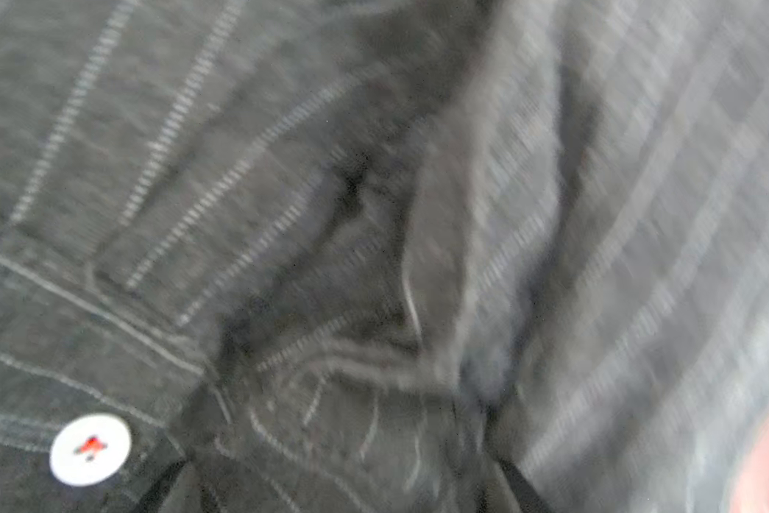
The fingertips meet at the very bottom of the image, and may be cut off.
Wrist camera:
The forward distance from the fingertips along the gripper's axis to the dark charcoal pinstriped shirt at <680, 70> is 2.9cm.
The white button at <91, 444> sits 8.5cm from the camera.
The horizontal and vertical correction to target the white button at <91, 444> is 4.2cm to the left and 1.6cm up.
To aim the arm at the dark charcoal pinstriped shirt at <680, 70>, jog it 6.3cm to the right and 6.9cm up.
